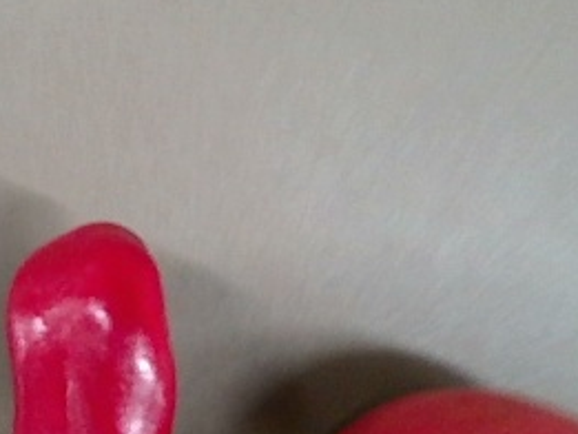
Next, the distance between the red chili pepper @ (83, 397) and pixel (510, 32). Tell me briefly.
The distance separating the red chili pepper @ (83, 397) and pixel (510, 32) is roughly 120 mm.
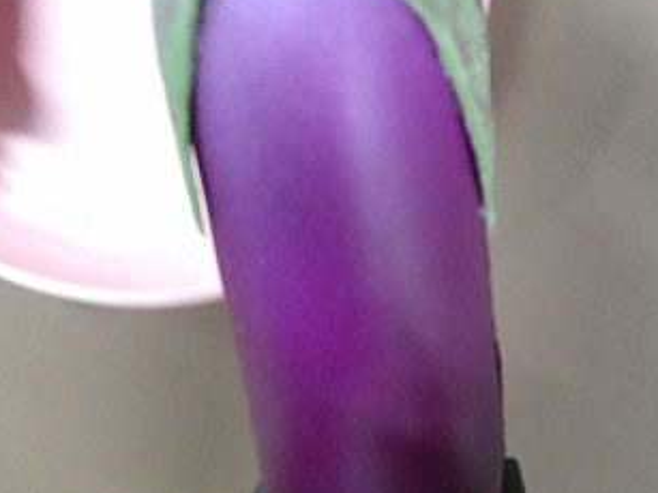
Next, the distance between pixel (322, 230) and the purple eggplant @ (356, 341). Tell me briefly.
The distance separating pixel (322, 230) and the purple eggplant @ (356, 341) is roughly 15 mm.
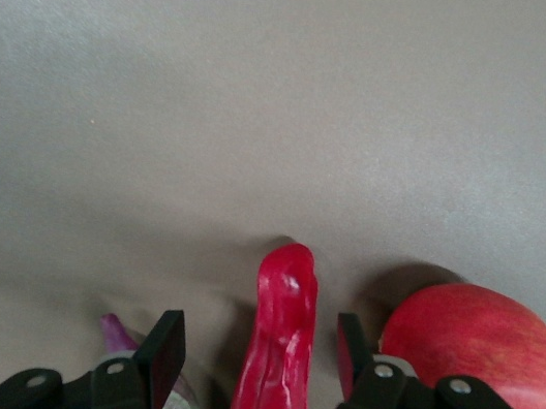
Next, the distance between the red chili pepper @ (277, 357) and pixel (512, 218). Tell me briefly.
The distance separating the red chili pepper @ (277, 357) and pixel (512, 218) is roughly 135 mm.
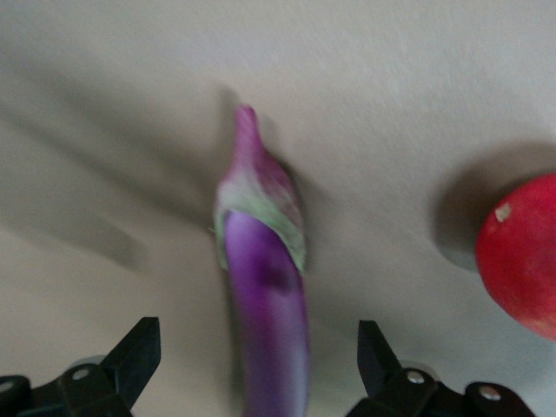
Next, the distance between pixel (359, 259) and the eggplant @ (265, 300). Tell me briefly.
The distance separating pixel (359, 259) and the eggplant @ (265, 300) is roughly 59 mm.
